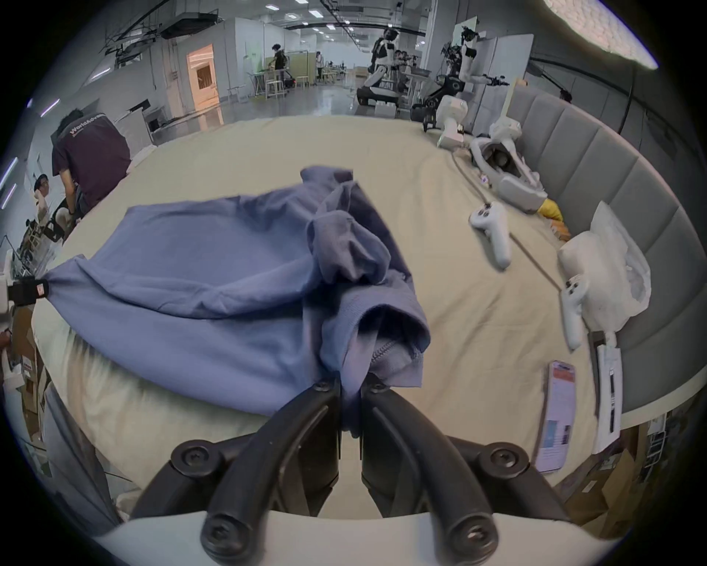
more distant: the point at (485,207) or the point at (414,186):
point at (414,186)
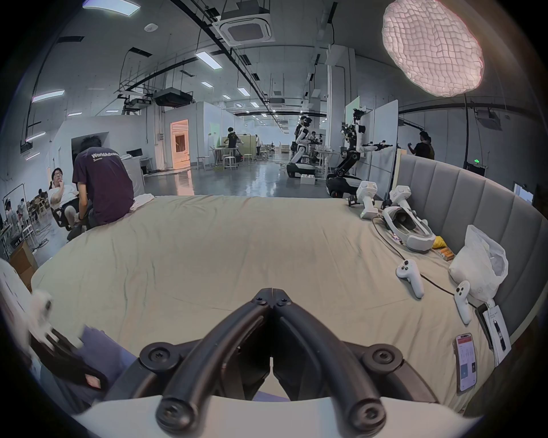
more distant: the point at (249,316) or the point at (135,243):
point at (135,243)
